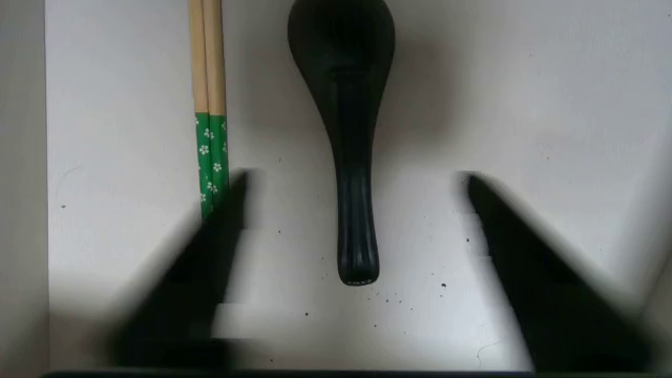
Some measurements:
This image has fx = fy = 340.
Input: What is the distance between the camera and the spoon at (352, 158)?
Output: Close to 14.5cm.
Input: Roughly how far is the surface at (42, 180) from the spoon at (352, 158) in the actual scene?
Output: Straight line: 15.9cm.
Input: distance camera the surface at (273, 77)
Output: 16.1cm from the camera.
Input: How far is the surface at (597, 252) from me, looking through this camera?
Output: It's about 17.6cm away.
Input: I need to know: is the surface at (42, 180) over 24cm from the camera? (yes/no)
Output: no
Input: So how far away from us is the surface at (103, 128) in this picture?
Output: 16.8cm from the camera.
